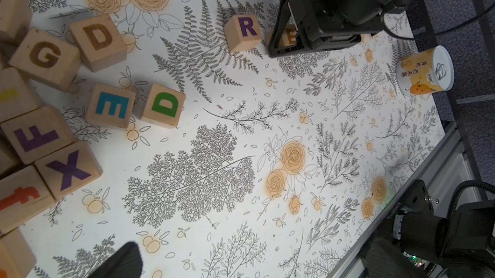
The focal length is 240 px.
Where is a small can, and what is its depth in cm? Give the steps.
Pixel: (425, 71)
Opposite edges: (418, 53), (431, 92)
Size in pixels = sqrt((431 - 418)^2 + (92 - 53)^2) = 41 px
Actual size: about 7.0 cm
Depth = focal length * actual size / size in pixels = 240 * 7.0 / 41 = 41.0 cm
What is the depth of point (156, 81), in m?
0.231
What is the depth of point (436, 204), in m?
0.462
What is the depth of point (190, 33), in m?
0.254
